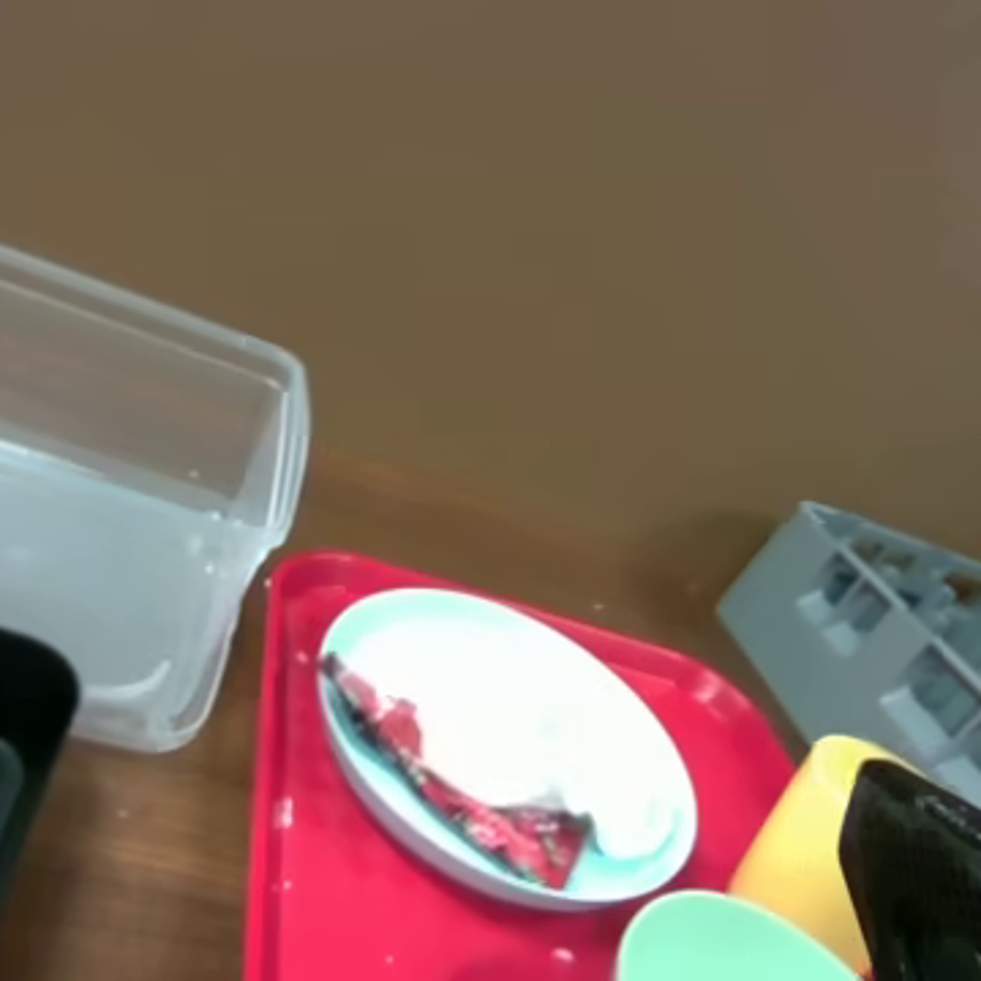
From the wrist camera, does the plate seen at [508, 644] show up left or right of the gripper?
right

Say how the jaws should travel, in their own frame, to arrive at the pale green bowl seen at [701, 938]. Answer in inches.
right by 4.0 in, down by 8.2 in, forward by 5.6 in

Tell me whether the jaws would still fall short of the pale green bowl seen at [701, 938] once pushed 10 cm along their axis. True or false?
true

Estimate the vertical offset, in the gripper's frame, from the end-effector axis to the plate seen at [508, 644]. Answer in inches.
down by 8.3 in

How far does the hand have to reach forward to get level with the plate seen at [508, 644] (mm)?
323 mm

